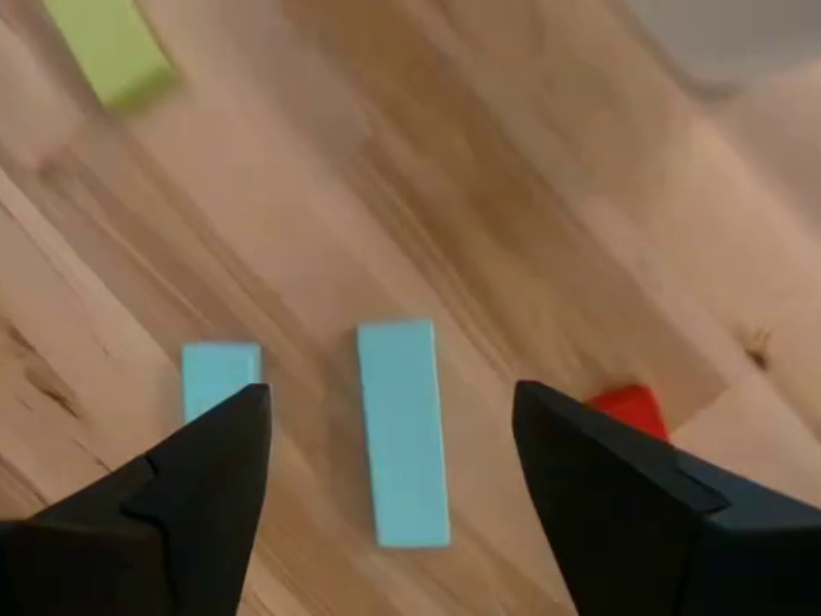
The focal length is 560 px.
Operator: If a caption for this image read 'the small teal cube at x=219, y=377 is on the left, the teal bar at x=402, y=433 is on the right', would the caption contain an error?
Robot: no
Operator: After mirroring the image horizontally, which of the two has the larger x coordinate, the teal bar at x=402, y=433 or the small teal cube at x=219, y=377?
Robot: the small teal cube
